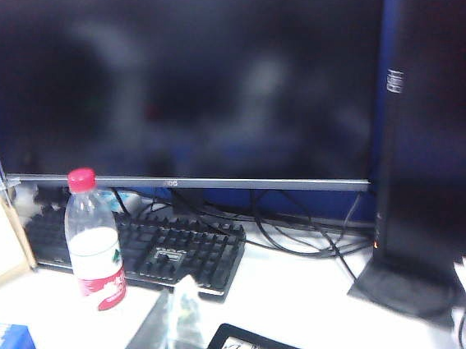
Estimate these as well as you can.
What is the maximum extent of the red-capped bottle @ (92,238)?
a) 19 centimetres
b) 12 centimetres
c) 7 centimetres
a
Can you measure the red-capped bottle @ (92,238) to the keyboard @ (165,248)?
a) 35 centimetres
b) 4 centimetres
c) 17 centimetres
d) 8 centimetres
c
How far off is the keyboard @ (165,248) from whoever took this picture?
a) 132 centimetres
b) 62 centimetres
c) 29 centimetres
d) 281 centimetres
b
